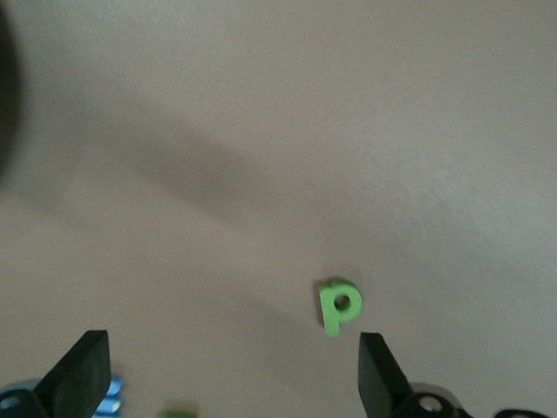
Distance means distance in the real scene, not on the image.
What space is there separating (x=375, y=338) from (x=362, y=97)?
13.8 cm

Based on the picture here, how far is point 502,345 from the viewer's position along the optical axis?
28.0cm

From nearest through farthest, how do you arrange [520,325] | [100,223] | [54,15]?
[54,15] → [100,223] → [520,325]

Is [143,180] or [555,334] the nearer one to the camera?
[143,180]

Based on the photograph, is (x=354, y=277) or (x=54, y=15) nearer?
(x=54, y=15)

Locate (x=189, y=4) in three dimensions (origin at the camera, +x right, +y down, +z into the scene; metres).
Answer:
(-0.047, -0.107, 0.217)

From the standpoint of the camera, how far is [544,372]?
28.7 cm

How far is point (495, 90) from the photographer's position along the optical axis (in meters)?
0.236

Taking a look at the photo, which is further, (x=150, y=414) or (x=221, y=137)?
(x=150, y=414)

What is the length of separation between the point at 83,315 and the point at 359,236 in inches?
7.02

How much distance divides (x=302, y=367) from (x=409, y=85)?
0.185 meters

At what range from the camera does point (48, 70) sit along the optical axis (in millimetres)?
222

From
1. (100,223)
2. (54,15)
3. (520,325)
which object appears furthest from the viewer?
(520,325)

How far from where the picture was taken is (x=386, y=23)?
224mm

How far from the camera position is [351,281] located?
0.264 metres

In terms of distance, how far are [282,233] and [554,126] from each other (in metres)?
0.165

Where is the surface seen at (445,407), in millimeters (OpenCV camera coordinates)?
(41, 48, 106)

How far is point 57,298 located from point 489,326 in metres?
0.273

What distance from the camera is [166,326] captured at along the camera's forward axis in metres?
0.267

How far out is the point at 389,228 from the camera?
255mm

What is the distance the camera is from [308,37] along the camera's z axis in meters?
0.224

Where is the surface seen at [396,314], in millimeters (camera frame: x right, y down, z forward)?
(74, 66, 271)

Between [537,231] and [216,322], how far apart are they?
203mm
